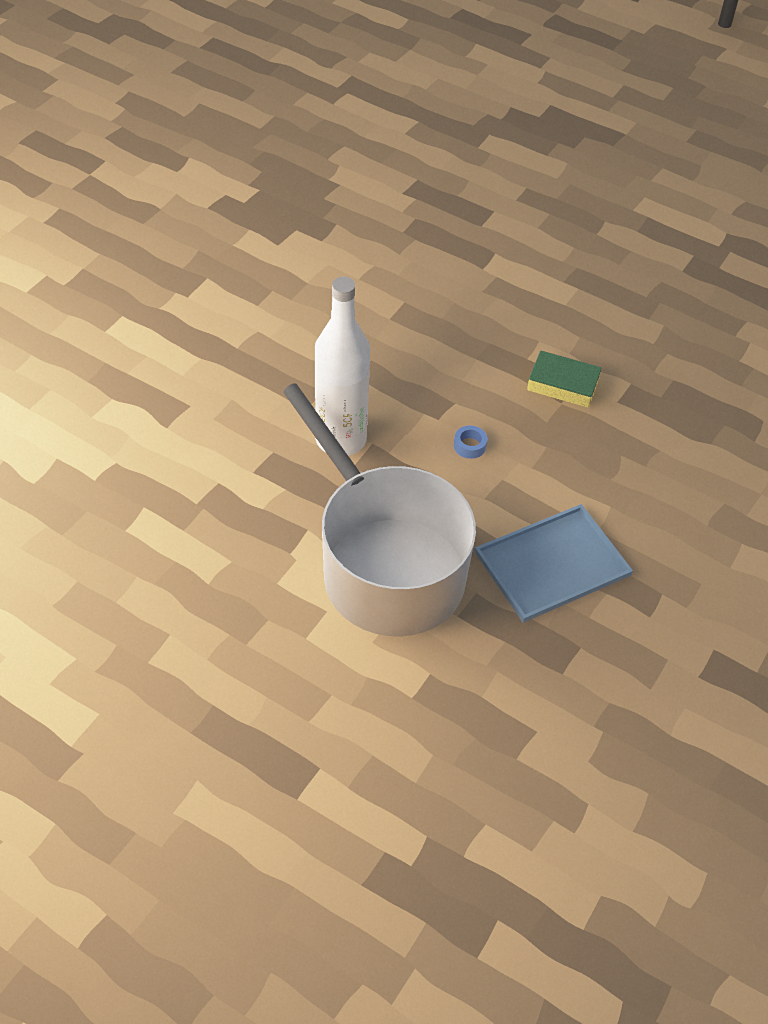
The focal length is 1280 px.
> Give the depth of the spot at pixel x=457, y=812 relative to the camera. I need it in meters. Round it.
1.5 m.
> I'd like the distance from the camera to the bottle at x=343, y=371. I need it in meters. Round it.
1.7 m.
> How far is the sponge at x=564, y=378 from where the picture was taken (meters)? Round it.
1.9 m.
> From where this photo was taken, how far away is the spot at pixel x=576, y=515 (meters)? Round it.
1.8 m.
